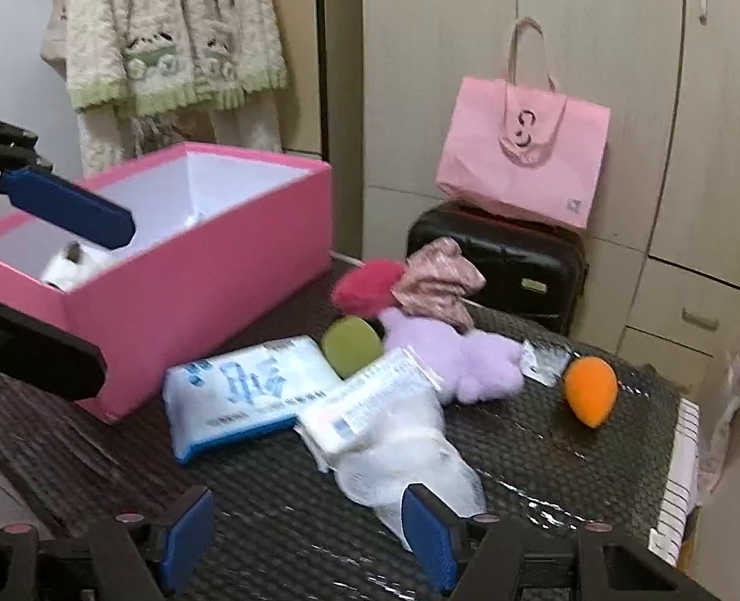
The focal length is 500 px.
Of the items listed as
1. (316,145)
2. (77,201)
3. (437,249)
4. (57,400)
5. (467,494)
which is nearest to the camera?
(77,201)

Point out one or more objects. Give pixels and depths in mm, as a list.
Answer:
- patterned cloth [440, 278]: 386 mm
- black suitcase [505, 264]: 948 mm
- white plush toy [74, 264]: 376 mm
- pink tote bag [522, 148]: 942 mm
- green sponge [351, 346]: 359 mm
- pink box [204, 271]: 358 mm

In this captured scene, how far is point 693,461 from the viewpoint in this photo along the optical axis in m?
0.328

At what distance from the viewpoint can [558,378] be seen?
0.383 m

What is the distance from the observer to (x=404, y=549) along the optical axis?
0.250m

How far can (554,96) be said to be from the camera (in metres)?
0.909

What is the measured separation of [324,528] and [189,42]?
1.140 meters

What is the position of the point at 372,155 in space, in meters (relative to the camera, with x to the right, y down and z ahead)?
(0.013, -0.355, 1.214)

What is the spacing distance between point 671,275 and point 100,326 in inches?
44.33

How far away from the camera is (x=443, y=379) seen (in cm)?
33.7

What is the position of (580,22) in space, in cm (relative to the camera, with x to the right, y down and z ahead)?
(43.9, -57.8, 87.0)

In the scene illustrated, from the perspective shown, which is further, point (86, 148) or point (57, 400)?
point (86, 148)

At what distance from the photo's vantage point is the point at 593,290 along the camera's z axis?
44.10 inches

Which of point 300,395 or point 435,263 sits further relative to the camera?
point 435,263

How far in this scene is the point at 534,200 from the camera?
0.940m

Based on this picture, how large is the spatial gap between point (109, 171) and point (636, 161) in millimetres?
971

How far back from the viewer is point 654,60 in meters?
0.836

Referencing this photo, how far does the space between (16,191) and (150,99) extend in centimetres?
101.0
